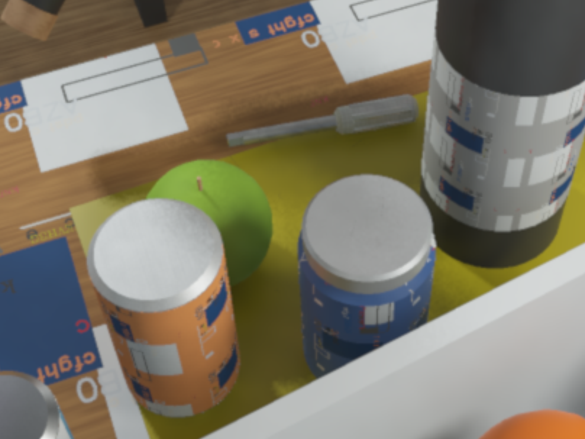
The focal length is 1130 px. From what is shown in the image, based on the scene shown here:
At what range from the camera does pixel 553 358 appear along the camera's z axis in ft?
1.750

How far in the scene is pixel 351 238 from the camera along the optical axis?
54.3 centimetres

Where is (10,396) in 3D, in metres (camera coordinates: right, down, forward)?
(-0.122, 0.076, 0.492)

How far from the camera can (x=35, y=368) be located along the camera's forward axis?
65.1 cm

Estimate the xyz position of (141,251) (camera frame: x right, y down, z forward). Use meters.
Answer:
(-0.073, 0.015, 0.547)

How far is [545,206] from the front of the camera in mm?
635

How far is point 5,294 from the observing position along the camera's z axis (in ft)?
2.232

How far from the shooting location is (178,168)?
64.9cm

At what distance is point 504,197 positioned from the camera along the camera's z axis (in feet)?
2.029

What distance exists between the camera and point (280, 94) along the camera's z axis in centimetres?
76.4
